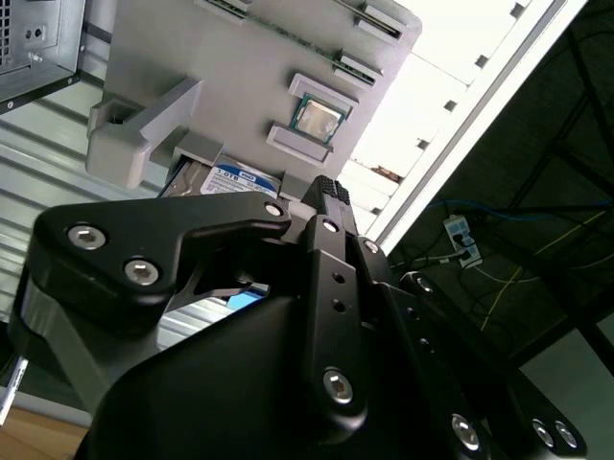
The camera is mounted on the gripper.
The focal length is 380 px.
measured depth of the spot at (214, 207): 10.1cm
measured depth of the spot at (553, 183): 121.5cm
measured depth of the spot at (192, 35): 29.7cm
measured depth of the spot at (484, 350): 10.2cm
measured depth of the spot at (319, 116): 31.8cm
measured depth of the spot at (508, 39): 29.5cm
